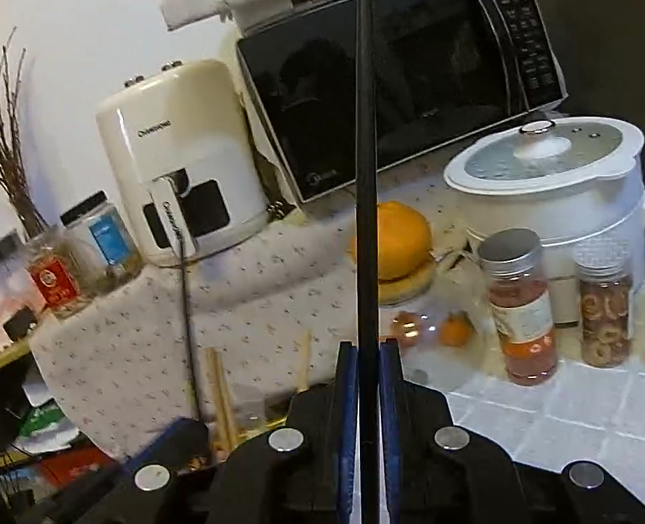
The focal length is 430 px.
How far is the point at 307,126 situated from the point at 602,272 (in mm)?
394

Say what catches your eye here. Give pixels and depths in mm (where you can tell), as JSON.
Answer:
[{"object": "bench", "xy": [643, 460], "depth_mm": 242}, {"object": "black chopstick", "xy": [365, 222]}]

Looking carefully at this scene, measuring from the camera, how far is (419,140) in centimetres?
56.8

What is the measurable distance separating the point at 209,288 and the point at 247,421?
0.24 meters

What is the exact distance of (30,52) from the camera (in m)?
0.71

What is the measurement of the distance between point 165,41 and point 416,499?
0.92 metres

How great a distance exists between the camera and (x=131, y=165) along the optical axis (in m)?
0.59

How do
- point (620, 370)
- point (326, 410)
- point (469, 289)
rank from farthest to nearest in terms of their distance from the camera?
1. point (469, 289)
2. point (620, 370)
3. point (326, 410)

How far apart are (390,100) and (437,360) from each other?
0.34 meters

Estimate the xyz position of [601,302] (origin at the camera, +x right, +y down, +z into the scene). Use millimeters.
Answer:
(244, 37, 321)

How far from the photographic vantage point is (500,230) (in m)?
0.39

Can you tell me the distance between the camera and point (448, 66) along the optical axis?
530 mm

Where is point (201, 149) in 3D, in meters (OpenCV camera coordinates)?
(-0.179, -0.161, 0.598)

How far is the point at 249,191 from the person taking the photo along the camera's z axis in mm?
654

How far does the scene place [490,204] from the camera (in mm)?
386

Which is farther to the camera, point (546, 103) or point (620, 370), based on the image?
point (546, 103)

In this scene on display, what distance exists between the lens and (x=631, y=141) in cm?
33.8
